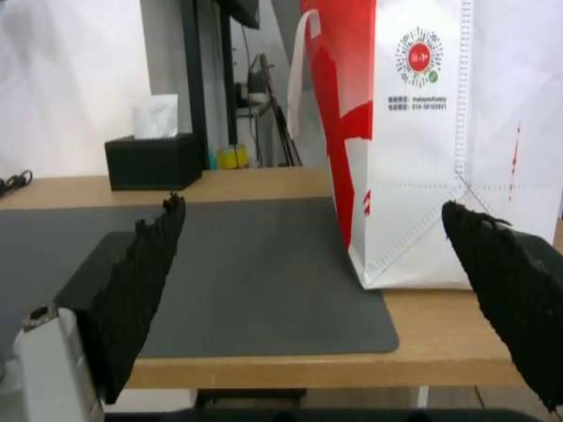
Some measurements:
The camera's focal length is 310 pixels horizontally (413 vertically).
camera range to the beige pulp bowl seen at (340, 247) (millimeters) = not in this picture
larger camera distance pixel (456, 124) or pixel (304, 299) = pixel (304, 299)
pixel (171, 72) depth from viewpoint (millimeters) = 1028
